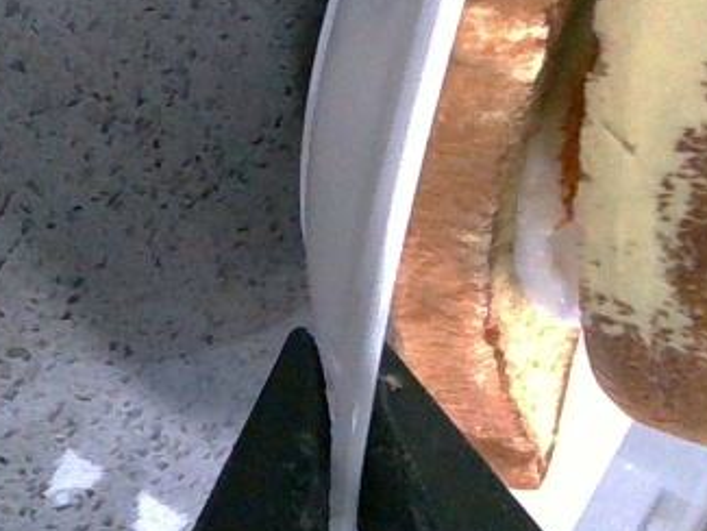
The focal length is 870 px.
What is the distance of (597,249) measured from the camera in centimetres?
11.8

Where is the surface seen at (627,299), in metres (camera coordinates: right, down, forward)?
(0.035, 0.004, 0.118)

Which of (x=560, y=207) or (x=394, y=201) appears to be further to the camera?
(x=560, y=207)

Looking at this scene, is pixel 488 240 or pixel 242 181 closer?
pixel 488 240

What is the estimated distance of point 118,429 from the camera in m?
0.144

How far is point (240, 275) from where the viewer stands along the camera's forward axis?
0.507ft

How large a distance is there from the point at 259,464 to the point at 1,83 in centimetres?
5.7

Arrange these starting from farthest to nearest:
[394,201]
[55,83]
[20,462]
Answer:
[20,462] → [55,83] → [394,201]

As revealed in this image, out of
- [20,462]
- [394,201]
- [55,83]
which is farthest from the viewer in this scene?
[20,462]

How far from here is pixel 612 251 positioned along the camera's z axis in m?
0.116

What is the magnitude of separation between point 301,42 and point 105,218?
4.6 centimetres

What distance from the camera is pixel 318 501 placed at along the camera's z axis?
0.075m

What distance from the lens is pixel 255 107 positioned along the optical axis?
0.140 meters

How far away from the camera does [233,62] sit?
5.18 inches

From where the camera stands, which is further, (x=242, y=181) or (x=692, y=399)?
(x=242, y=181)

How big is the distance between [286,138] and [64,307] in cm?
4.9

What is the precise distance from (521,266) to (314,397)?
1.81 inches

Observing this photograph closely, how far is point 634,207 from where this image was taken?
11.2cm

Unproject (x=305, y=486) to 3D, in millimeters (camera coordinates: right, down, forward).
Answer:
(-4, 19, 75)

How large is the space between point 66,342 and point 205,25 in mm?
51

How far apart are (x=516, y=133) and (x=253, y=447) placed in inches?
2.07

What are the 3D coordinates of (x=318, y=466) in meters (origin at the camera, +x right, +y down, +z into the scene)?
(-0.003, 0.018, 0.078)

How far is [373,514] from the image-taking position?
0.081 meters
